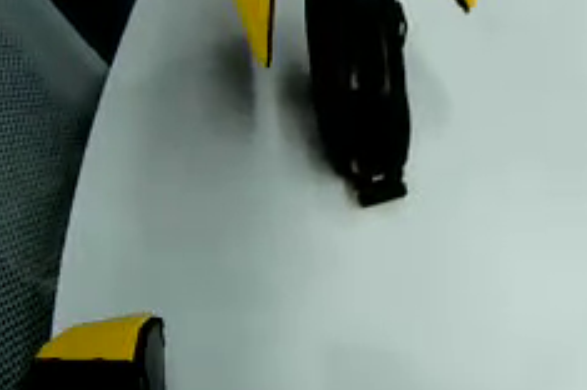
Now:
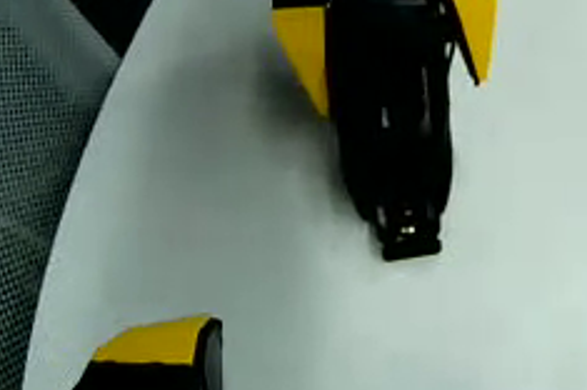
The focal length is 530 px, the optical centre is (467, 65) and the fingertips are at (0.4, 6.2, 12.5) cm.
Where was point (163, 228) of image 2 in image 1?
[161, 217]
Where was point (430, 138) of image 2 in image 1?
[391, 99]
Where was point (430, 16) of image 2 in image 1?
out of view
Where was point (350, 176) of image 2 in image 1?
[329, 137]
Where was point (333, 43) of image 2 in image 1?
[310, 22]
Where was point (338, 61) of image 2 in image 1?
[318, 37]
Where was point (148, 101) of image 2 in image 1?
[140, 99]
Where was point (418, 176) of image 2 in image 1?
[383, 132]
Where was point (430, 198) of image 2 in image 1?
[395, 151]
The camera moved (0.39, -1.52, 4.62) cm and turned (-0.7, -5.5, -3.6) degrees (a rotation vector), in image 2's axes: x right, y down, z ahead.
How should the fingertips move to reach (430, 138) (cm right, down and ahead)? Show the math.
In image 1: (391, 99)
Lens distortion: small
Corrected for the turn = (391, 99) rotated by (0.7, 5.5, 3.6) degrees = (441, 89)
Shift in y = 89 - 138 = -49 px
Pixels from centre = 89 - 65 = 24 px
Depth = (focal length * move down - pixels from centre * move ahead) / shift = (530 * (-1.52) - 24 * 4.62) / (-49) = (-805.6 - 110.88) / (-49) = -916.48 / (-49) = 18.7 cm
Right of the camera = (x - centre x) * depth / focal length = (430 - 467) * 18.7 / 530 = -1.3 cm
Down from the camera = (y - centre y) * depth / focal length = (138 - 65) * 18.7 / 530 = 2.6 cm
Offset = (right, down, depth) - fingertips = (-1.3, 2.6, 18.7) - (0.4, 6.2, 12.5) = (-1.7, -3.6, 6.2) cm
Would closing now pinch that exact spot? no
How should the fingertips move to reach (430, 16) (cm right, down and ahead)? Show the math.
In image 1: out of view, so can't triangulate
Depth by eye ≈ 18.2 cm
Right of the camera = (x - centre x) * depth / focal length = (430 - 467) * 18.2 / 530 = -1.3 cm
Down from the camera = (y - centre y) * depth / focal length = (16 - 65) * 18.2 / 530 = -1.7 cm
Offset = (right, down, depth) - fingertips = (-1.3, -1.7, 18.2) - (0.4, 6.2, 12.5) = (-1.7, -7.9, 5.7) cm
Would closing now pinch that exact spot? no
